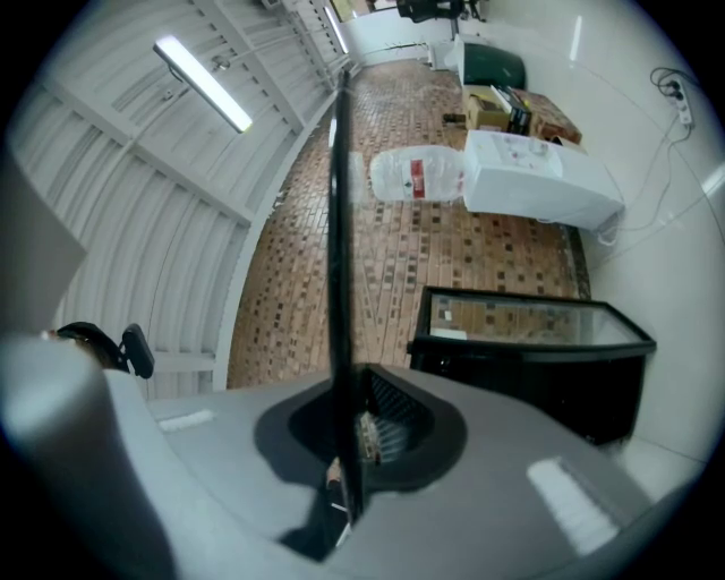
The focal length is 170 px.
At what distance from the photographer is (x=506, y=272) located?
2.287 ft

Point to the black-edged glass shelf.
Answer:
[532,321]

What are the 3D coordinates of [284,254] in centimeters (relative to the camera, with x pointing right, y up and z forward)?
(-57.1, 23.2, 116.0)

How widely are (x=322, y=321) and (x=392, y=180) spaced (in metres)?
0.789

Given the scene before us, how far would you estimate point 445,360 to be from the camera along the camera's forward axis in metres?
0.426

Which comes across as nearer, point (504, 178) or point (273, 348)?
point (504, 178)

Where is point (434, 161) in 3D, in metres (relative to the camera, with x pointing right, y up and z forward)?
(0.281, 0.500, 0.565)

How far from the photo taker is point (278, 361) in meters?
0.951

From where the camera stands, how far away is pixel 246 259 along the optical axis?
1.293 metres

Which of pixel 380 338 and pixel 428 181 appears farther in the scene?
pixel 380 338

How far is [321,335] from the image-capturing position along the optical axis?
2.985ft

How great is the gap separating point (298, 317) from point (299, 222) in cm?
71.1

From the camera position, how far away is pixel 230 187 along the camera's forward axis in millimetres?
1311

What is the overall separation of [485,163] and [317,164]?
141.9cm

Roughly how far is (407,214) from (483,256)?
0.477m

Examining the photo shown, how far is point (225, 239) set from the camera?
54.84 inches

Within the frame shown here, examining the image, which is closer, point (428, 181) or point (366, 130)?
point (428, 181)

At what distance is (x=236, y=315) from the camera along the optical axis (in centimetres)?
117.1
